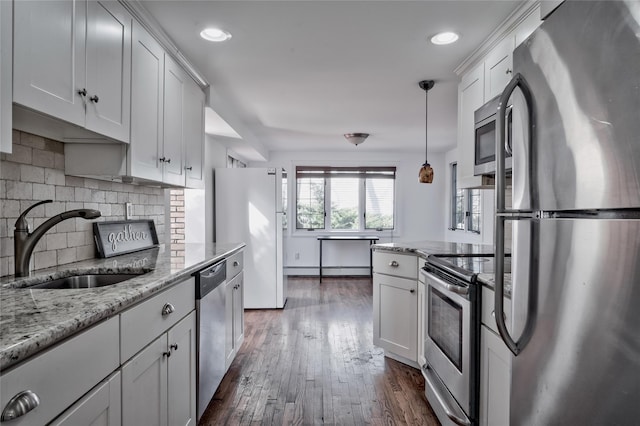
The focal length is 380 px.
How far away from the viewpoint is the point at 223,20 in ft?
6.89

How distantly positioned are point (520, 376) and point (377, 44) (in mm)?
2006

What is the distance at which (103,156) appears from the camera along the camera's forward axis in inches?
75.2

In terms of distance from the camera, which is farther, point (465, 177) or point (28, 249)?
point (465, 177)

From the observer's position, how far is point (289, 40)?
2326 mm

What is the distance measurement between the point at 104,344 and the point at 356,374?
202cm

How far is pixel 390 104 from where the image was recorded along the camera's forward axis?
371cm

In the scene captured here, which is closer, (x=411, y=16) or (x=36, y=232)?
(x=36, y=232)

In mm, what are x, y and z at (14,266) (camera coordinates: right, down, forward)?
(-1230, 215, 1516)

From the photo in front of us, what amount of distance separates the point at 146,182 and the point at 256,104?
5.49 ft

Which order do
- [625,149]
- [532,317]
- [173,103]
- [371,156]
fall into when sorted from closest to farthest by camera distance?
[625,149], [532,317], [173,103], [371,156]

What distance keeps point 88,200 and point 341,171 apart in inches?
198

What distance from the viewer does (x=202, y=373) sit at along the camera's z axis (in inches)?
78.3

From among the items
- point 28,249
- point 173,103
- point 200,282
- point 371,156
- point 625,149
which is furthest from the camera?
point 371,156

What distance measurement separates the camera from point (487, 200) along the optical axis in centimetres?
482

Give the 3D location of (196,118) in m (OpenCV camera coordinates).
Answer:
(-0.98, -0.75, 2.98)

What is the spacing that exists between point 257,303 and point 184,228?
1.21 metres

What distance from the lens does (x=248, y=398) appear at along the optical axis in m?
2.34

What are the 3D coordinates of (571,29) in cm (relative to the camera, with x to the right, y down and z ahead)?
(59, -43, 88)

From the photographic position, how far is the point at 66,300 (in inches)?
42.8

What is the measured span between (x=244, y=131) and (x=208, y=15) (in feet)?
8.28

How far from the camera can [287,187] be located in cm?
674

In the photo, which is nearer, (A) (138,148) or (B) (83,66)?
(B) (83,66)
